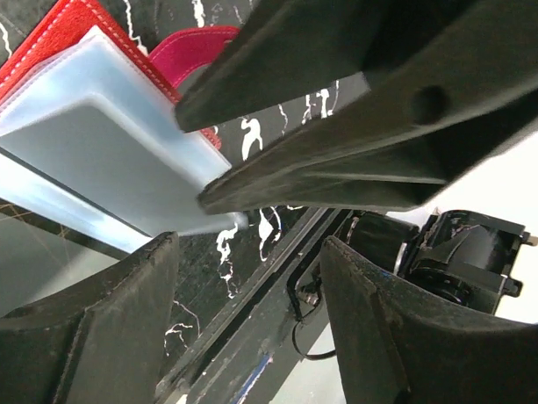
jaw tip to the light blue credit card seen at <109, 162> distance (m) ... 0.06
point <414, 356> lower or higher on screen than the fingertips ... lower
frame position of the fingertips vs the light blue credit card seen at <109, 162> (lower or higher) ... lower
